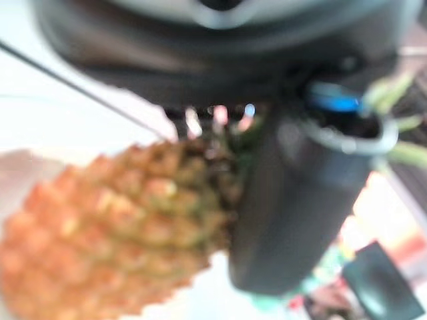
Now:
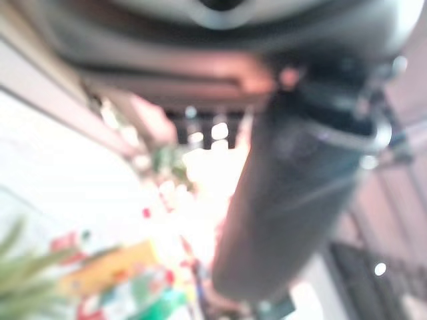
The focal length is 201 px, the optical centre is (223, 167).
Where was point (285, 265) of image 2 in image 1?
moved
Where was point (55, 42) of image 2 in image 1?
on the gripper
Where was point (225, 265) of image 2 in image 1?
moved
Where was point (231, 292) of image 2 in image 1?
moved
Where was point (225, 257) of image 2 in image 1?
moved
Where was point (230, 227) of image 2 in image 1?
moved
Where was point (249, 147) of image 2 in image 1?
moved
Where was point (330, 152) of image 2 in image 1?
on the gripper
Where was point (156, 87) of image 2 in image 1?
on the gripper
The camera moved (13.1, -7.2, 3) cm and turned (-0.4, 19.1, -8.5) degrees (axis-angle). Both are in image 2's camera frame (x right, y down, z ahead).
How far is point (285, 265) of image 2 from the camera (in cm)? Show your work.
Same point in image 1: it moved, so can't triangulate
Depth by eye ≈ 6.9 cm
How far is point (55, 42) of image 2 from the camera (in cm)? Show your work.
Same point in image 1: it moves with the camera, so can't triangulate
Depth by eye ≈ 4.5 cm
